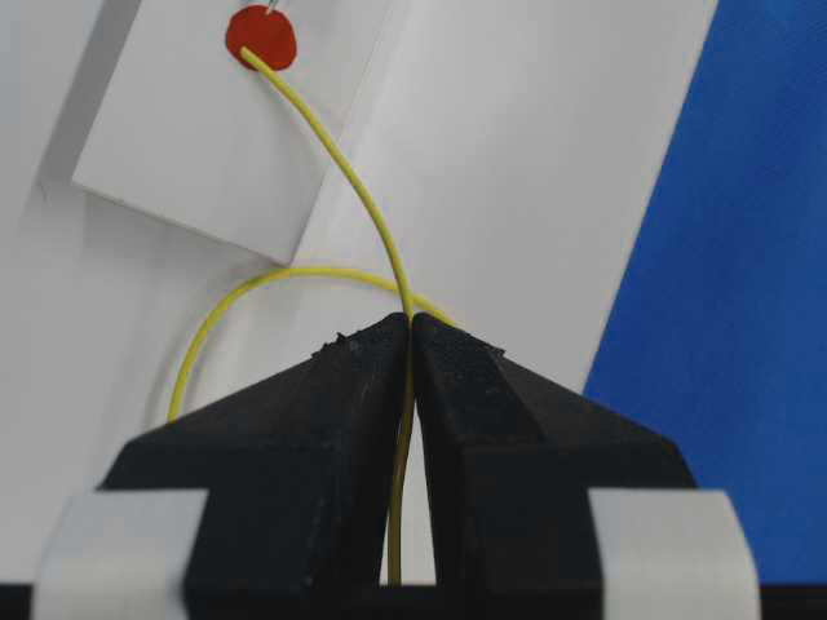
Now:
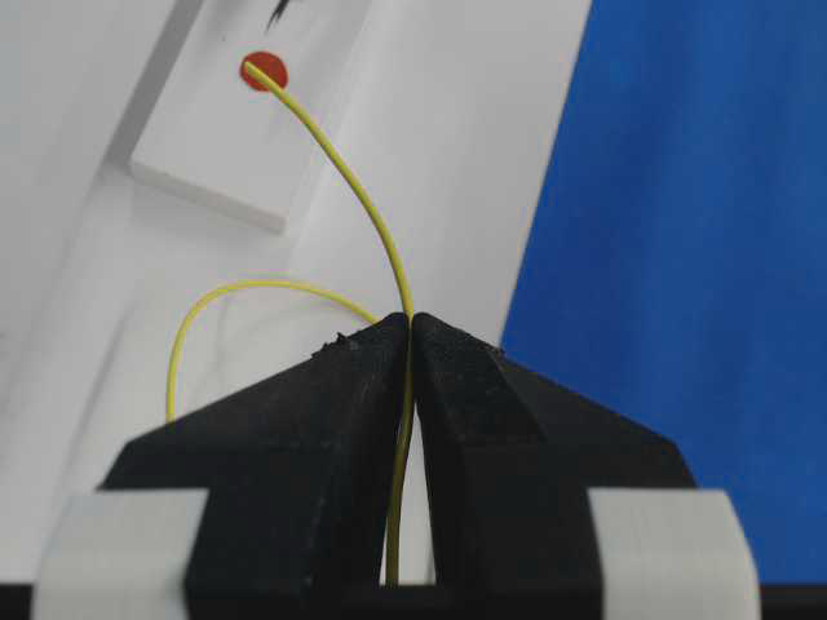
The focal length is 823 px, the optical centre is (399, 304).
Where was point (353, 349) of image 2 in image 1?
on the gripper
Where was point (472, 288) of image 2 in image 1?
[543, 330]
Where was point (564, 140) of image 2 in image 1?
[691, 107]
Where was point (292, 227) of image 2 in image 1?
[303, 253]
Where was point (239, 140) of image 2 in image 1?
[223, 147]
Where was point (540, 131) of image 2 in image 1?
[659, 96]
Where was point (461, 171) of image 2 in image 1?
[542, 161]
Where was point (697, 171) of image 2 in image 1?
out of view
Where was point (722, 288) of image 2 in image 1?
out of view
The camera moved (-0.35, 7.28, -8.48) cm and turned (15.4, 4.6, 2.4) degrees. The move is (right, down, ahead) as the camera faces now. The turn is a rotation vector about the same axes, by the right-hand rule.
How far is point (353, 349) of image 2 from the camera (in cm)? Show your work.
Match in image 1: it moves with the camera, so can't triangulate
Depth by eye: about 12.3 cm
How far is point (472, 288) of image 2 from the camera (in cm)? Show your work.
Match in image 1: (543, 330)
Lens distortion: small
Without the rotation = (543, 330) rotated by (-15.4, -4.6, -2.4) degrees = (486, 552)
Disparity in y = 552 - 288 = 264 px
Pixels from centre = 552 - 304 = 248 px
Depth = (focal length * move down - pixels from centre * move ahead) / disparity = (823 * 7.28 - 248 * (-8.48)) / 264 = (5991.44 - (-2103.04)) / 264 = 8094.48 / 264 = 30.7 cm
